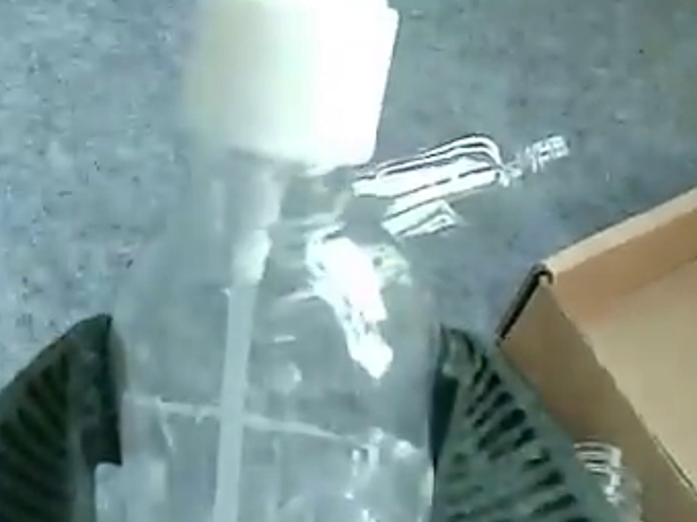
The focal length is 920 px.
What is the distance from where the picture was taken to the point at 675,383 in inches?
11.09

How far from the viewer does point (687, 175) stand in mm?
329

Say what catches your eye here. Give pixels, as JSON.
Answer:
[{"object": "clear bottle", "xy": [282, 276]}]

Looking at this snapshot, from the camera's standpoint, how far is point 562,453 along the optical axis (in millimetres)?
102

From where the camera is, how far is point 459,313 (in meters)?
0.28

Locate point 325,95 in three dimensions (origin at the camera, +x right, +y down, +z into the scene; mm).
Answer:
(-2, -18, 102)

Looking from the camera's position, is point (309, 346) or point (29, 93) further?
point (29, 93)

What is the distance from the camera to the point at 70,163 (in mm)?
293

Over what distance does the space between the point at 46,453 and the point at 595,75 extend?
293 mm

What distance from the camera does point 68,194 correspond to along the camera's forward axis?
0.939 feet

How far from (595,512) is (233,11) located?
0.06m

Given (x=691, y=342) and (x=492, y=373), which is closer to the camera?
(x=492, y=373)

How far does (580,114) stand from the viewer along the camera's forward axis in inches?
13.28

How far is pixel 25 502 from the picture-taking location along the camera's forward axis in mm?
93

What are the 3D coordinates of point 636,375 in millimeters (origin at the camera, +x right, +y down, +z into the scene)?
(84, 33, 281)

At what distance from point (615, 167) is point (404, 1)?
103 millimetres
